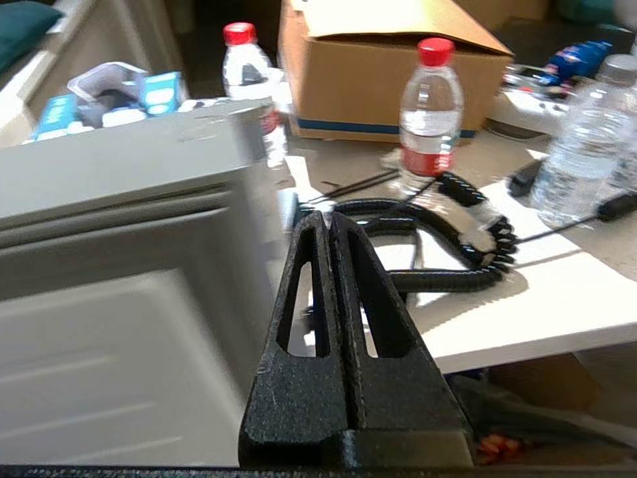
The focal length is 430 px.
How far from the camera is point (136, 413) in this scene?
0.789 ft

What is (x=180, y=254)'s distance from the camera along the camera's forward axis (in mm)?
174

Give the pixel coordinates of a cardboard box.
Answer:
[389,66]

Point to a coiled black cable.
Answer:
[448,245]

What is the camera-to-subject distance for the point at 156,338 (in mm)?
201

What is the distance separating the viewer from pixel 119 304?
18.0 cm

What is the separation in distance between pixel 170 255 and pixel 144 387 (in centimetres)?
9.7

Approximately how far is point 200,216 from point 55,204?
5.5 centimetres

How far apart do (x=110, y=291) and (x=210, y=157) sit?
0.071 meters

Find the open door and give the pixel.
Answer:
(64, 172)

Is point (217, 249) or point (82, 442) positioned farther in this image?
point (82, 442)

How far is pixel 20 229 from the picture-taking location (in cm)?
15.5

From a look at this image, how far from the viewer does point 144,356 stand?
0.682ft

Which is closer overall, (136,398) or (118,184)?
(118,184)

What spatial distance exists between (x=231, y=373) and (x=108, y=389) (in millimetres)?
65

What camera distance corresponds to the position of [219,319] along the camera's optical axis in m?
0.205

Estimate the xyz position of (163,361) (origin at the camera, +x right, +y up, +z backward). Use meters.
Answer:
(-0.080, -0.063, -0.214)

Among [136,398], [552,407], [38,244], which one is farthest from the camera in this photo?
[552,407]

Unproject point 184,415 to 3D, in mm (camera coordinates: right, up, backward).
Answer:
(-81, -107, -253)

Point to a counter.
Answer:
[528,299]

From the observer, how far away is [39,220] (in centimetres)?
15.5
